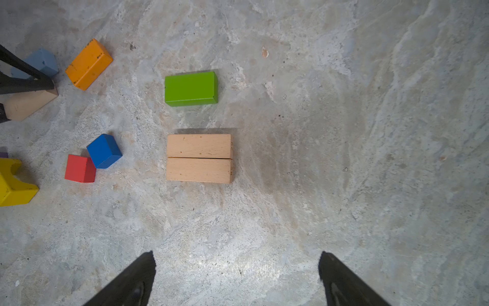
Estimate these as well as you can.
1. Assuming the lens faces south, is the green brick at (189, 89) east or west of the blue cube at (104, 151)?
West
2. Which side of the green brick at (189, 89) is the inner side, facing the blue cube at (104, 151), in the image, right or left?
Left
